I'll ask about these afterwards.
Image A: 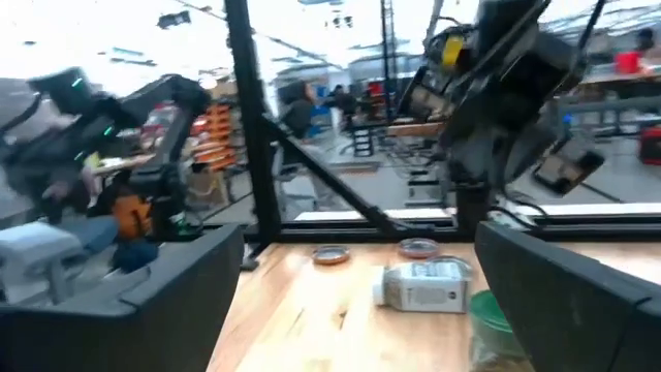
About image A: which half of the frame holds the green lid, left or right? right
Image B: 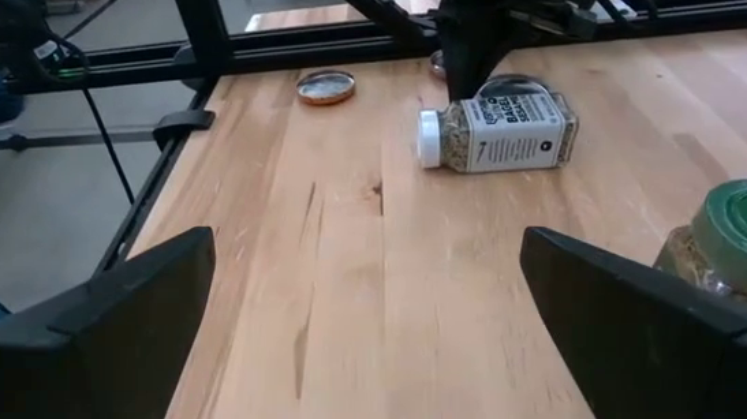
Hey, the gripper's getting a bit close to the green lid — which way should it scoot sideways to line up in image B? right
